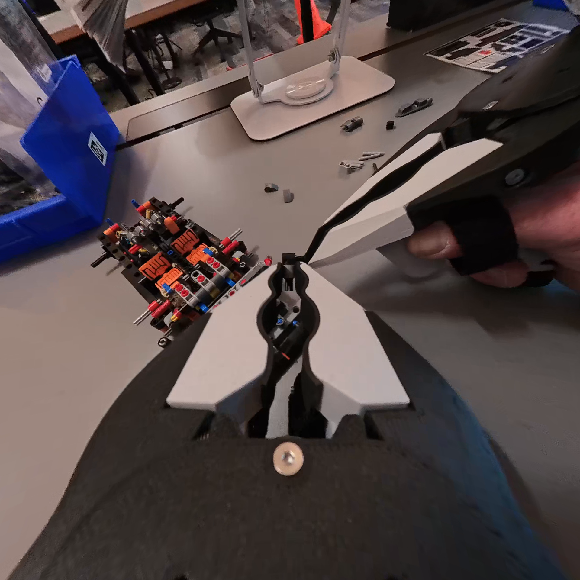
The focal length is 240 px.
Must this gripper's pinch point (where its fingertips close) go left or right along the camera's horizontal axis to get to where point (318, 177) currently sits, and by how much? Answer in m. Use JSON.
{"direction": "right", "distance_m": 0.033}

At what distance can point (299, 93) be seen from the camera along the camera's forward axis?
0.37 metres

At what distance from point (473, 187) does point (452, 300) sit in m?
0.11

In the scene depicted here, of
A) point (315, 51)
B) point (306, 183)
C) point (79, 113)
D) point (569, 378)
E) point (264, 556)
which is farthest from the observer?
point (315, 51)

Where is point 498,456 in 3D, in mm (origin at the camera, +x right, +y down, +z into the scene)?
(113, 90, 132)

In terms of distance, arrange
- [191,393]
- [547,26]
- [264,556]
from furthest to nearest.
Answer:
[547,26] → [191,393] → [264,556]

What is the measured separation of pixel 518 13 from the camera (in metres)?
0.39

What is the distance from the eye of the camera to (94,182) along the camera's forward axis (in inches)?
12.50

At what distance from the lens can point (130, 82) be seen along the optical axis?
299.8 cm

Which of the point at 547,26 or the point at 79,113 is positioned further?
the point at 547,26

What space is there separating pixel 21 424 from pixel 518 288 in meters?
0.39

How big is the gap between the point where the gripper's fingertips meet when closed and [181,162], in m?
0.31

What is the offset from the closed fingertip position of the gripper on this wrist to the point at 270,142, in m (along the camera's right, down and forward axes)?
(-0.027, -0.188, 0.184)

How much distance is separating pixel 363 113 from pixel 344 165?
0.12 m

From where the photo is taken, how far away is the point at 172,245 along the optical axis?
218mm

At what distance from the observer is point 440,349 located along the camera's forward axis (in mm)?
164

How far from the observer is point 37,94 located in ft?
0.91

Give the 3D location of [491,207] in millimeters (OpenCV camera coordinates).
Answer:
(88, -36, 107)

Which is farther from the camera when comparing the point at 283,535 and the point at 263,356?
the point at 263,356

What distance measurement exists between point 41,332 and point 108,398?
12.1 cm

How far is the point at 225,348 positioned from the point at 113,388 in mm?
178

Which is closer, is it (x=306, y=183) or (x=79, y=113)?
(x=306, y=183)

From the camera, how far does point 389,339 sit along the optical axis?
0.08m

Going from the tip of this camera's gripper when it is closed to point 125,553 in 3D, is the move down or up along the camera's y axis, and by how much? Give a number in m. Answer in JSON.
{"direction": "down", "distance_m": 0.057}

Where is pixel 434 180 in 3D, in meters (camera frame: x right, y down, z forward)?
(0.065, -0.049, 0.109)

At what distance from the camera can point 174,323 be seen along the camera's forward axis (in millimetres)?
192
